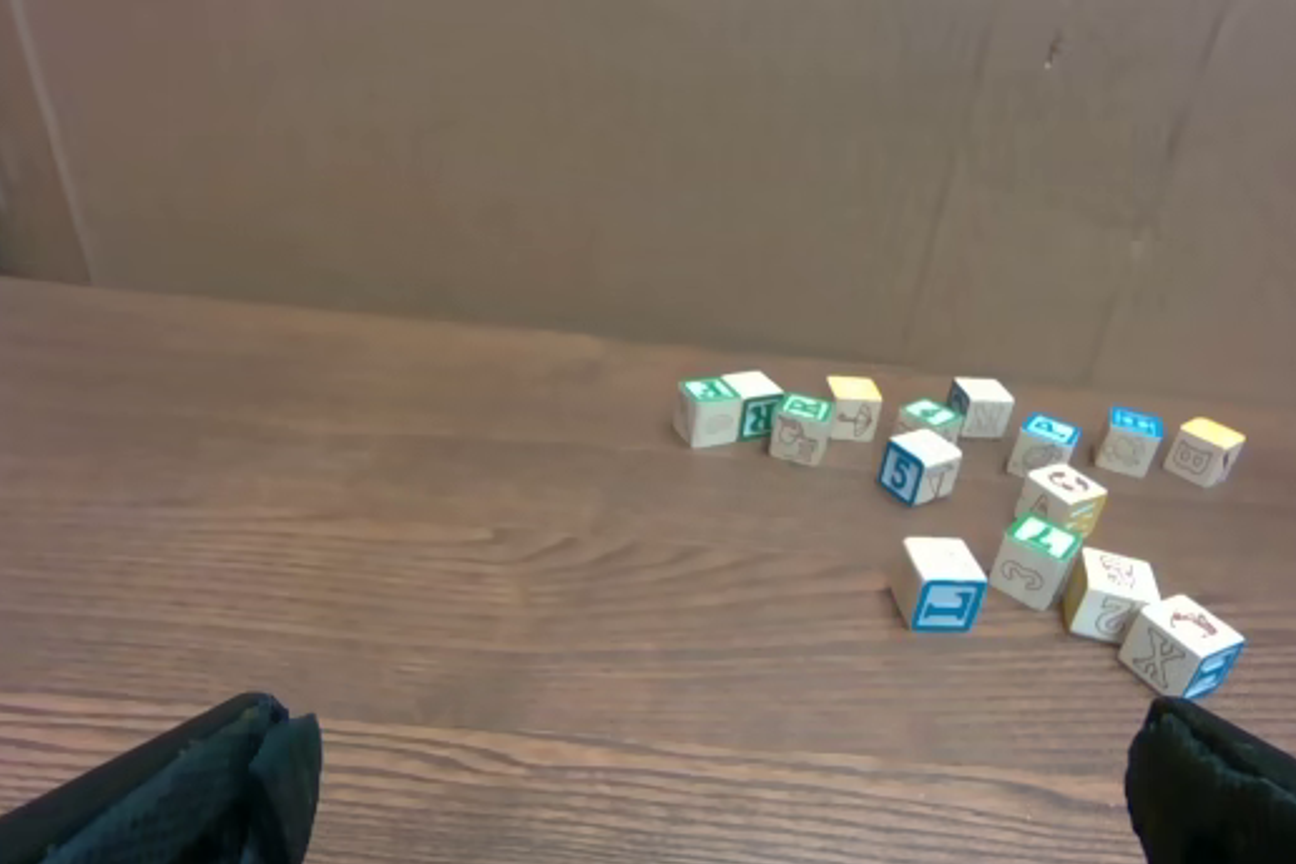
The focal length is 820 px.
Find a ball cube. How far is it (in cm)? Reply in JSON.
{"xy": [1184, 644], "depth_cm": 33.4}
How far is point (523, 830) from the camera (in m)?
0.264
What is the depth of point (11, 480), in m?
0.390
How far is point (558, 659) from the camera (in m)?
0.329
